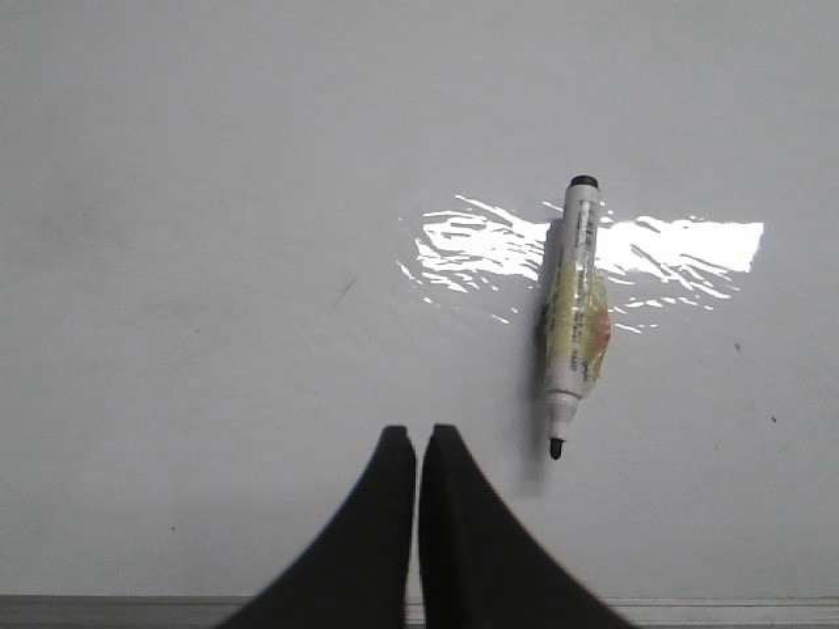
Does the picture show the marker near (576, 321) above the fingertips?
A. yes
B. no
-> A
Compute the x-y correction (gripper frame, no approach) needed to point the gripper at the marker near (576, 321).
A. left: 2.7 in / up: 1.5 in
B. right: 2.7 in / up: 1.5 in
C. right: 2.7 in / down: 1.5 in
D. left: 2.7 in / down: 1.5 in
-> C
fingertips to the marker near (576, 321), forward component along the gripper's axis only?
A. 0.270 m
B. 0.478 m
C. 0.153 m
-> C
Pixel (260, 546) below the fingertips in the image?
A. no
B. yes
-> B
